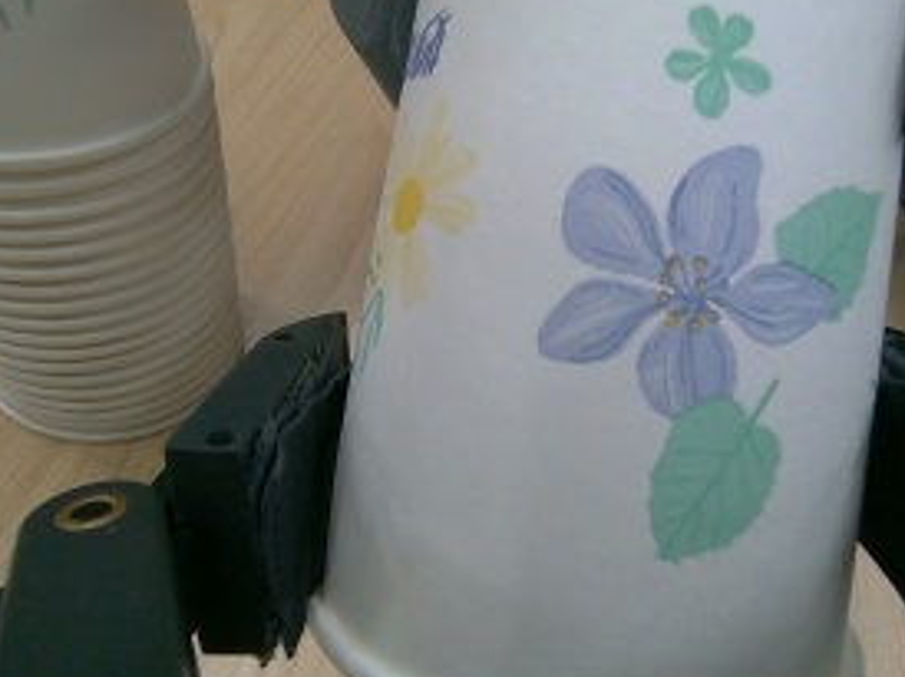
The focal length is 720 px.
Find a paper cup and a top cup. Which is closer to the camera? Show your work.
Paper cup: at (582, 596), depth ≈ 6.8 cm
Top cup: at (14, 57), depth ≈ 11.9 cm
Compare the depths: 6.8 < 11.9
Closer: paper cup
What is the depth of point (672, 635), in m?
0.069
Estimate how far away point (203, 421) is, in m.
0.074
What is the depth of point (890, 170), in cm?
7.3
